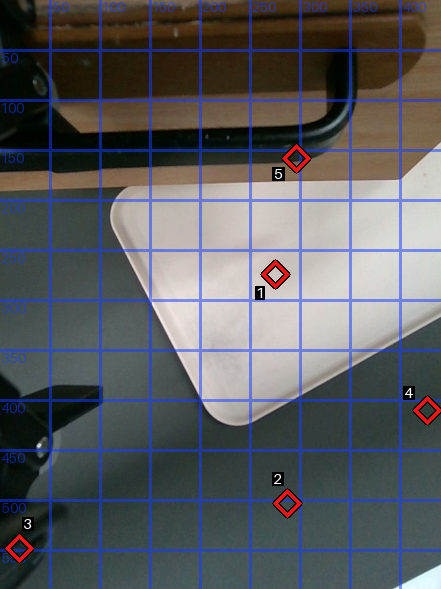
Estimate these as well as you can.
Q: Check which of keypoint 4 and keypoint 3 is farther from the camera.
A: Keypoint 4
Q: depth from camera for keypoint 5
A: 11.5 centimetres
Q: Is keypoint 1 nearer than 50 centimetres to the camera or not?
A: Yes
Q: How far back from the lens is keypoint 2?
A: 33.5 centimetres
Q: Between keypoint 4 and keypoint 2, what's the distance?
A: 15.9 centimetres
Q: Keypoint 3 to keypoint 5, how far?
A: 13.0 centimetres
